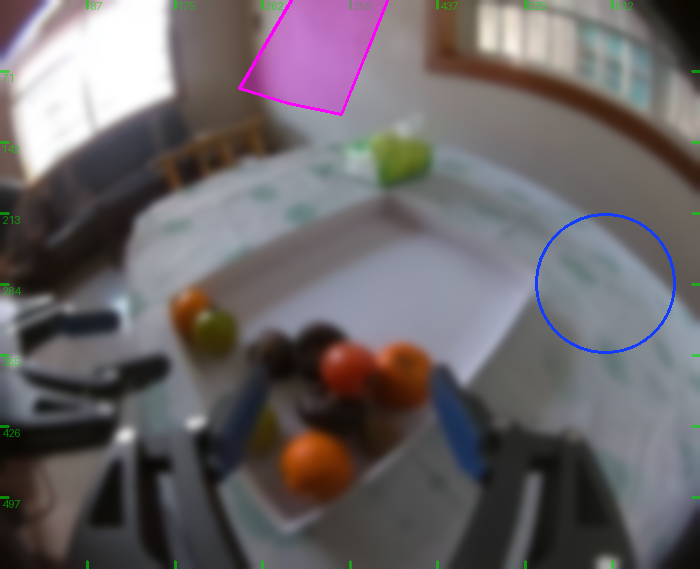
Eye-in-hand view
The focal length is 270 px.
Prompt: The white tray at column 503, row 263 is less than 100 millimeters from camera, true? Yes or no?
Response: No.

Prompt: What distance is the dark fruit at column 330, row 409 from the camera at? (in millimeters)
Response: 134 millimeters.

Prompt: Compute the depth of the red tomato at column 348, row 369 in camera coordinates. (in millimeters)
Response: 137 millimeters.

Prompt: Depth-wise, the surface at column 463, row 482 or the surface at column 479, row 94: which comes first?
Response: The surface at column 463, row 482.

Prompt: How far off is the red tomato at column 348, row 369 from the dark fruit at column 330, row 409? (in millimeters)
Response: 24 millimeters.

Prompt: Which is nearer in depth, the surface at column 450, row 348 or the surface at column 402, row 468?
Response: The surface at column 402, row 468.

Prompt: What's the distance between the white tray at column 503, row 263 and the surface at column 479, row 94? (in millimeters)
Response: 724 millimeters.

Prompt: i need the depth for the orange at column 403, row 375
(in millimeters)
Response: 147 millimeters.

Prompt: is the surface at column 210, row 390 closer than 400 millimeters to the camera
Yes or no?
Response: Yes.

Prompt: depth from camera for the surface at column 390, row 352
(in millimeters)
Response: 158 millimeters.

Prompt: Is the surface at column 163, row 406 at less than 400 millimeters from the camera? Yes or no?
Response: Yes.

